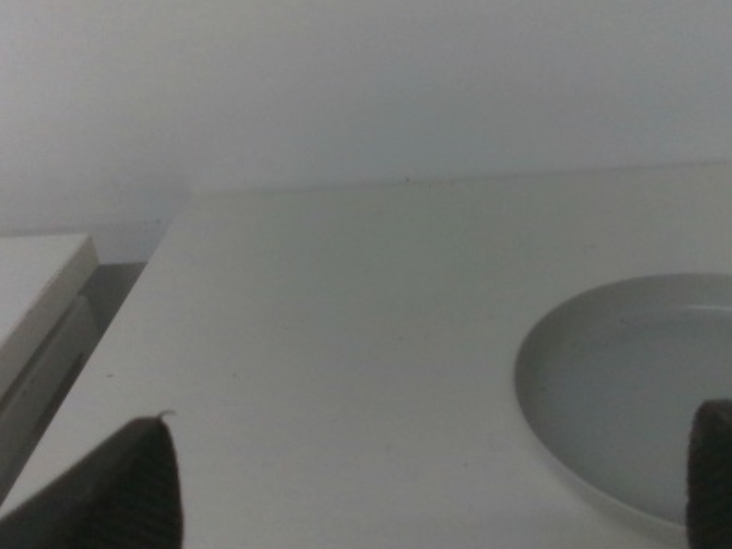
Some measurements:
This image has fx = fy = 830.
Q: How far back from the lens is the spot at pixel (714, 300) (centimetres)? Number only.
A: 43.0
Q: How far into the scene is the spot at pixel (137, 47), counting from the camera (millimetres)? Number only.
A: 600
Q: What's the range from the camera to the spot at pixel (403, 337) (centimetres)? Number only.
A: 44.9
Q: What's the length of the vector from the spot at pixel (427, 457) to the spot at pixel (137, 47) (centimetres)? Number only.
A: 38.5
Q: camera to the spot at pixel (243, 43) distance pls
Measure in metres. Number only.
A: 0.594
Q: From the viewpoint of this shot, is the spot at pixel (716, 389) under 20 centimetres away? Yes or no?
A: no
